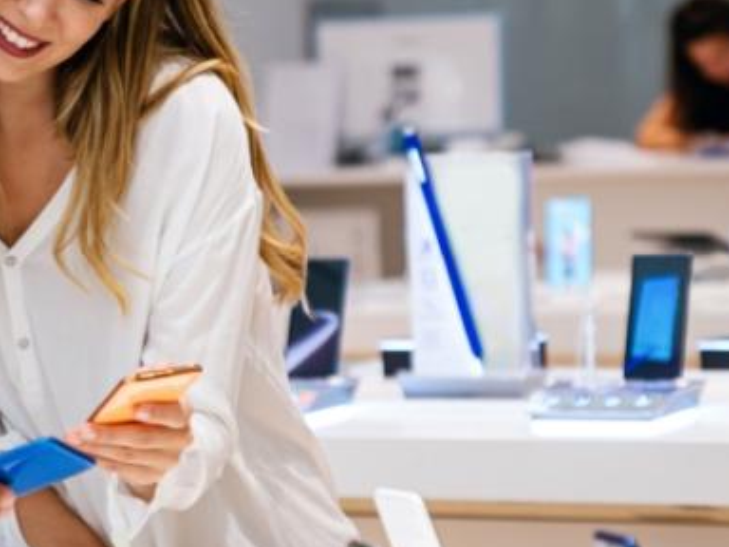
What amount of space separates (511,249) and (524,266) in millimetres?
45

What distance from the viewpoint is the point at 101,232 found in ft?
7.46

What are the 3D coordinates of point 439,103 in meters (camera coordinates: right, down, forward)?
(0.29, -0.66, 8.93)

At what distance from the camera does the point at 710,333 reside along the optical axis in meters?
5.17

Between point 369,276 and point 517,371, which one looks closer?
point 517,371

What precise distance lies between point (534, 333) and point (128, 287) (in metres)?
1.53

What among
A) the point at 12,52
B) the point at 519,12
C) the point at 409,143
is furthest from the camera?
the point at 519,12

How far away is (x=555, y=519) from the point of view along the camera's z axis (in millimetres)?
3381

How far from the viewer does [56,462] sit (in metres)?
1.82

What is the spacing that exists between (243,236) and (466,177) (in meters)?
1.28

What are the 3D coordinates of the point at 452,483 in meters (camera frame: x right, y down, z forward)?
(0.13, 0.30, 3.29)

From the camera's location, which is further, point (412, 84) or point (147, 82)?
point (412, 84)

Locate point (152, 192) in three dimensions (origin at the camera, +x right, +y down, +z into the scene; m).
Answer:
(-0.21, -0.08, 2.32)

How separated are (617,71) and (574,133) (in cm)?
34

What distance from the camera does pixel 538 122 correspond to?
10.5 metres

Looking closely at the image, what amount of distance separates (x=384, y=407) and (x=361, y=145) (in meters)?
5.46

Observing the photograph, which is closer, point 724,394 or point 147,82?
point 147,82

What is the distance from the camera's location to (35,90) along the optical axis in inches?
94.0

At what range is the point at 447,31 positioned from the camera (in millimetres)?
8928

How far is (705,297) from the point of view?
17.7 ft

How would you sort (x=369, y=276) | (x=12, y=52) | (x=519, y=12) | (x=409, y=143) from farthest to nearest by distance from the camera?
(x=519, y=12)
(x=369, y=276)
(x=409, y=143)
(x=12, y=52)

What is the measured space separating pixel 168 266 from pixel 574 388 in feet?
3.96

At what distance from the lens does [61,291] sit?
231 cm
